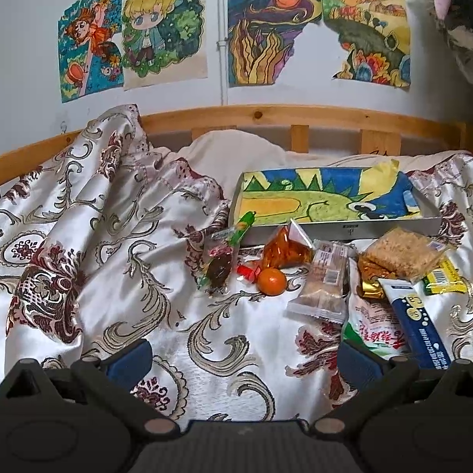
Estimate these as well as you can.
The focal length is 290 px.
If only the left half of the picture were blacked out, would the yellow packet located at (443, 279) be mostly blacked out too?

no

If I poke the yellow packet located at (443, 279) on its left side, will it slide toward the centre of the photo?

no

